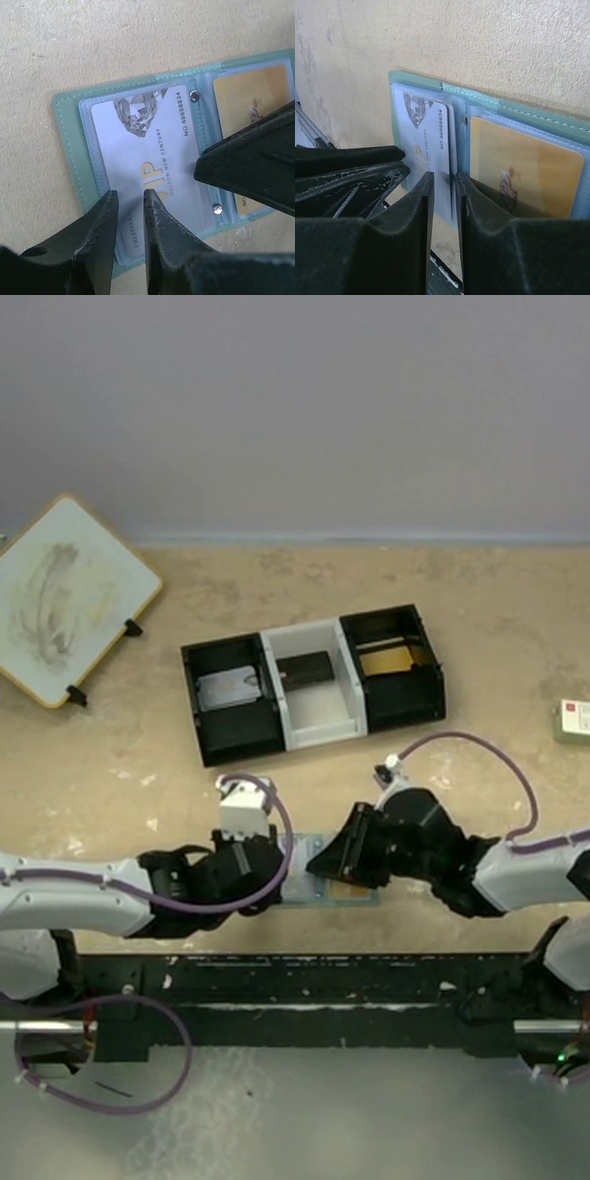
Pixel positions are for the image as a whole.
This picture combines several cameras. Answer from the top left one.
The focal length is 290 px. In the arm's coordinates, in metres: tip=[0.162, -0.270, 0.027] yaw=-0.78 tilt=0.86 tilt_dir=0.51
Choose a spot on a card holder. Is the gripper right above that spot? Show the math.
Card holder: pixel (72, 152)
Going straight down, the gripper lands at: (125, 192)
Gap right in the image ≈ -0.028 m
Gap up in the image ≈ 0.023 m
Image right, in the arm's axes = (cos(yaw), sin(yaw)) = (cos(-0.78), sin(-0.78)) = (0.711, -0.703)
Image up, in the arm's axes = (-sin(yaw), cos(yaw)) = (0.703, 0.711)
Move = gap right × image right + gap up × image up = -0.028 × (0.711, -0.703) + 0.023 × (0.703, 0.711) = (-0.004, 0.036) m
New position = tip + move = (0.162, -0.270) + (-0.004, 0.036) = (0.158, -0.234) m
Length of the move = √((-0.004)² + 0.036²) = 0.036 m
Lined up (within 0.02 m)? 0.036 ≥ 0.02, so no
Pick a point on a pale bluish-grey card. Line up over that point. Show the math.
Pale bluish-grey card: pixel (142, 141)
Going straight down, the gripper lands at: (125, 192)
Gap right in the image ≈ 0.010 m
Gap up in the image ≈ 0.028 m
Image right, in the arm's axes = (cos(yaw), sin(yaw)) = (cos(-0.78), sin(-0.78)) = (0.711, -0.703)
Image up, in the arm's axes = (-sin(yaw), cos(yaw)) = (0.703, 0.711)
Move = gap right × image right + gap up × image up = 0.010 × (0.711, -0.703) + 0.028 × (0.703, 0.711) = (0.027, 0.013) m
New position = tip + move = (0.162, -0.270) + (0.027, 0.013) = (0.189, -0.257) m
Length of the move = √(0.027² + 0.013²) = 0.030 m
Lined up already (within 0.02 m)? 0.030 ≥ 0.02, so no
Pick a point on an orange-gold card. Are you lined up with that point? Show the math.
Orange-gold card: pixel (254, 89)
Going straight down, the gripper lands at: (125, 192)
Gap right in the image ≈ 0.084 m
Gap up in the image ≈ 0.062 m
Image right, in the arm's axes = (cos(yaw), sin(yaw)) = (cos(-0.78), sin(-0.78)) = (0.711, -0.703)
Image up, in the arm's axes = (-sin(yaw), cos(yaw)) = (0.703, 0.711)
Move = gap right × image right + gap up × image up = 0.084 × (0.711, -0.703) + 0.062 × (0.703, 0.711) = (0.103, -0.015) m
New position = tip + move = (0.162, -0.270) + (0.103, -0.015) = (0.265, -0.285) m
Length of the move = √(0.103² + (-0.015)²) = 0.104 m
Lined up (within 0.02 m)? 0.104 ≥ 0.02, so no
